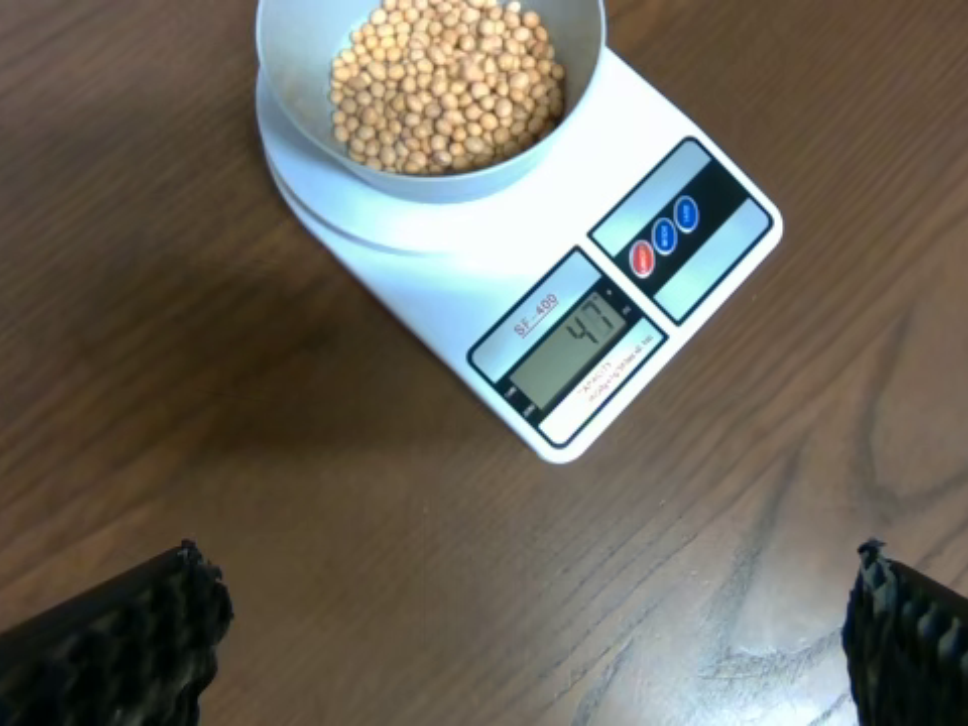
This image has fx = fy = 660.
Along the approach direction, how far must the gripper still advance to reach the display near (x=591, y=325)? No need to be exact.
Around 0.18 metres

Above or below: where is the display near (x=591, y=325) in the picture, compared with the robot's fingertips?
Above

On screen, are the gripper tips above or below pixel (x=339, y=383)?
Below

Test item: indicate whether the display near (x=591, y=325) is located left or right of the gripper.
Right

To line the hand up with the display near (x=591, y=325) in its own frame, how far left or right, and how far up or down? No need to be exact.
0.02 metres right, 0.03 metres down

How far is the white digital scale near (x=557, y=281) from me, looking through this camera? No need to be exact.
Around 0.27 metres

